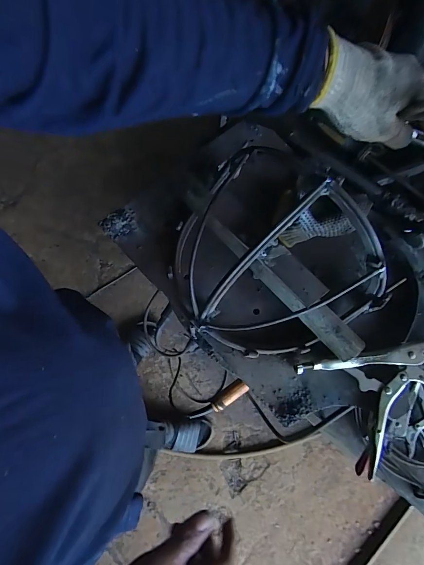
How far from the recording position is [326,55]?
10.59 inches

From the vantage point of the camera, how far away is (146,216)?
1.449ft

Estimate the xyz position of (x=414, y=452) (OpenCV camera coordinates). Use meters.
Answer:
(0.392, 0.329, 0.635)

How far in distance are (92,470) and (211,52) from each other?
31.6 centimetres

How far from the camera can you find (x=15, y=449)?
0.637 ft

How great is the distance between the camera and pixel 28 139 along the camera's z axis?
1.330 meters

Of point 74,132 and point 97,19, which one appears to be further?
point 74,132

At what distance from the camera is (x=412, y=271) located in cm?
42.7

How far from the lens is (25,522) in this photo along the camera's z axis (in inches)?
7.40

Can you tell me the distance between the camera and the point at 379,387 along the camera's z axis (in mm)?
378

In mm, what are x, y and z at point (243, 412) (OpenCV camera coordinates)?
(114, 464, 1174)

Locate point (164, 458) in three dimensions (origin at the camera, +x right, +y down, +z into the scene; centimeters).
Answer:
(-16.4, 60.8, 113.3)

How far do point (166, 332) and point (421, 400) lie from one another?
32.67 inches

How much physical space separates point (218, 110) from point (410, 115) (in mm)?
186

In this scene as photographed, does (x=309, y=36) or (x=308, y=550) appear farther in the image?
(x=308, y=550)

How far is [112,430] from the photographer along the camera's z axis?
0.252 meters

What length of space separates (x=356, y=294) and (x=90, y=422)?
0.337m

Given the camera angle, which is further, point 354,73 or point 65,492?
point 354,73

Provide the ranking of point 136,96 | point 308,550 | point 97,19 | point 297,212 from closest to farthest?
point 97,19, point 136,96, point 297,212, point 308,550

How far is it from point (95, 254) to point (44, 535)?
1.191m

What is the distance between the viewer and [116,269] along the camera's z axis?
128.7 centimetres

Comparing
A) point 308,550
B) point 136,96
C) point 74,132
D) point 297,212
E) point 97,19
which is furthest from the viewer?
point 308,550

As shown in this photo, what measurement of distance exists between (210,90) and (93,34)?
0.315 feet
